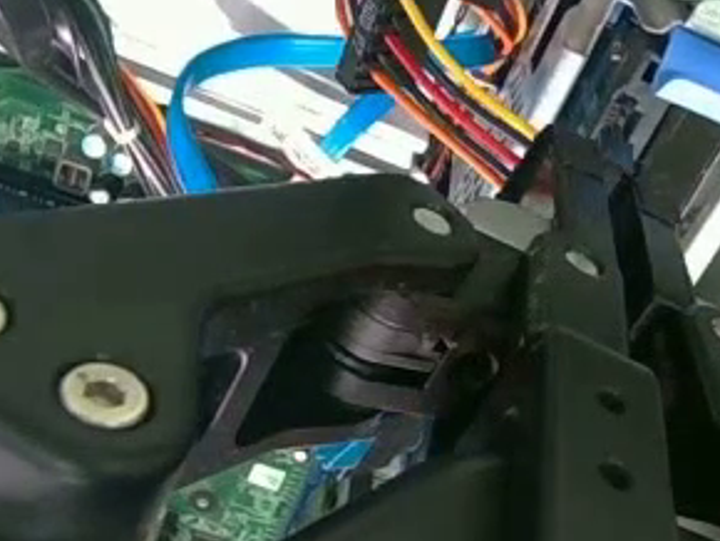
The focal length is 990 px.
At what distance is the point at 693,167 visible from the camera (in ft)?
0.571

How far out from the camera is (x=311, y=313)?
9.9cm

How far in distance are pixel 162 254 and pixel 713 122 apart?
0.380 ft

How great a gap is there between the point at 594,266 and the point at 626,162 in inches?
1.80

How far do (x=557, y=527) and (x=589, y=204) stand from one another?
6.8cm

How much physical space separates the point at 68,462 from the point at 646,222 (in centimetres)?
9.5

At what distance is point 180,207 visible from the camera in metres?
0.095

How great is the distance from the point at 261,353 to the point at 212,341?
0.013 metres

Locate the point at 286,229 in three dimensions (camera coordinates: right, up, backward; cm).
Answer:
(-0.7, 0.4, -9.9)

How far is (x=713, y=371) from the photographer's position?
4.35 inches

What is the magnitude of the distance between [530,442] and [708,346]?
0.043 m

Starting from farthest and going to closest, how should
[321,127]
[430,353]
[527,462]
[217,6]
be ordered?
[217,6], [321,127], [430,353], [527,462]

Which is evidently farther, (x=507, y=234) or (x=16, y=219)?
(x=507, y=234)

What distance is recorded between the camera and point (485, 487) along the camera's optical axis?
0.273ft

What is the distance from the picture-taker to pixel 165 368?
0.253 ft

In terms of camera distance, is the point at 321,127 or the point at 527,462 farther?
the point at 321,127

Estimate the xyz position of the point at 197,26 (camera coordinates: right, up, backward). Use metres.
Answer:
(-0.052, 0.080, -0.335)

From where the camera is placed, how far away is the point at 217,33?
335 mm

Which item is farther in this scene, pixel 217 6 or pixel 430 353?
pixel 217 6

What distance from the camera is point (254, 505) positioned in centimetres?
42.3

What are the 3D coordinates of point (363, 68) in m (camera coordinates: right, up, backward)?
(0.001, 0.034, -0.165)

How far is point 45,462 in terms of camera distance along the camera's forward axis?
67 millimetres

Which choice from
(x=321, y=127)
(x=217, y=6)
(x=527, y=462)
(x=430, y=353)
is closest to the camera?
(x=527, y=462)
